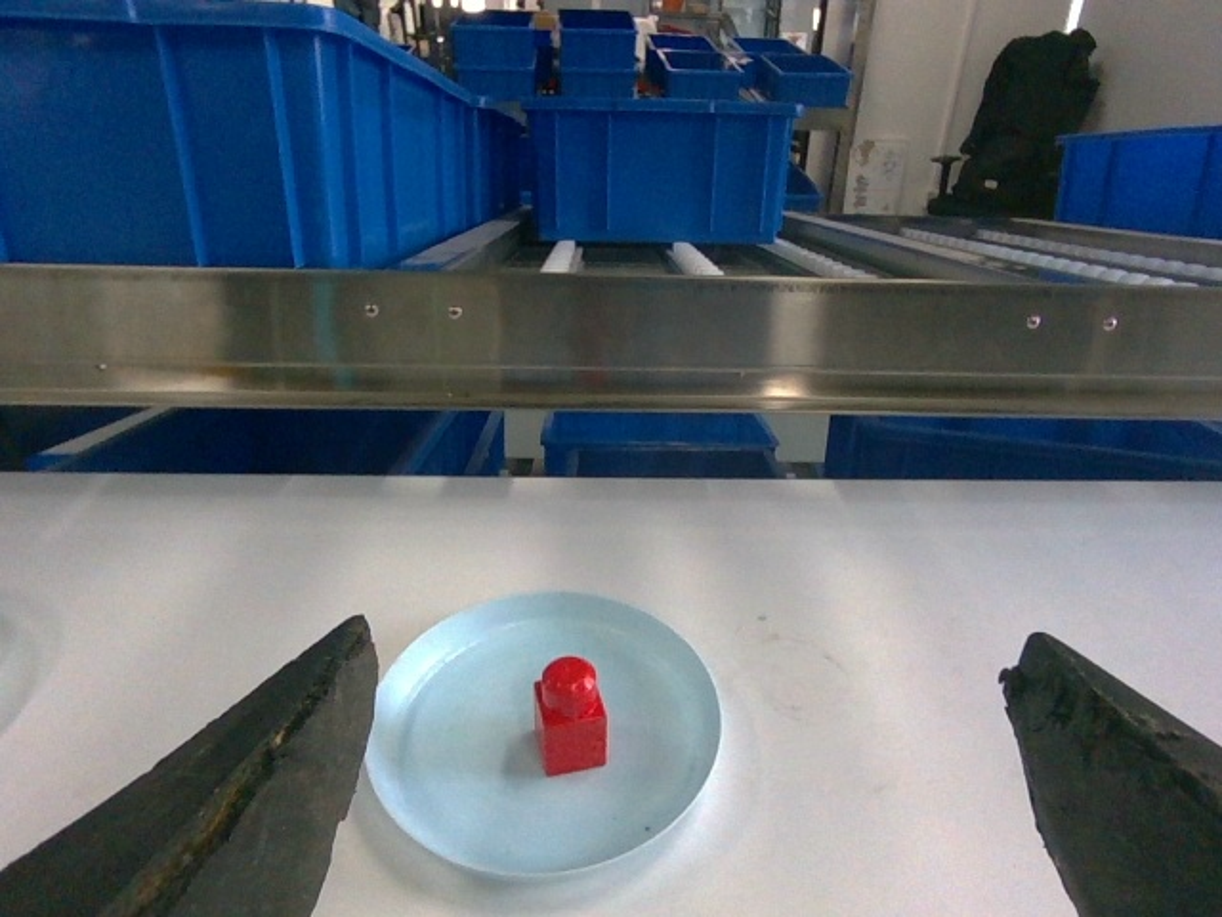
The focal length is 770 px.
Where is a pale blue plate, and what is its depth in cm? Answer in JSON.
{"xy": [455, 772], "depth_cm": 37.7}
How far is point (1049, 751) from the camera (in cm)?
9.1
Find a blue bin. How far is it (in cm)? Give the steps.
Location: (642, 170)
Edge pixels: (538, 169), (786, 173)
Apparent size = √((786 − 538)² + (173 − 169)²) = 248 px
True size ≈ 31.3 cm
Distance = focal length × true size ÷ apparent size = 770 × 31.3 ÷ 248 = 97.2 cm
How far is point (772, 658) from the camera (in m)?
0.459
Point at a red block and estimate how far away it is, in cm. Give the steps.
Location: (569, 715)
Edge pixels: (535, 716), (606, 716)
Apparent size = 606 − 535 = 71 px
True size ≈ 3.3 cm
Distance = focal length × true size ÷ apparent size = 770 × 3.3 ÷ 71 = 35.8 cm
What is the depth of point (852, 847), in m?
0.351
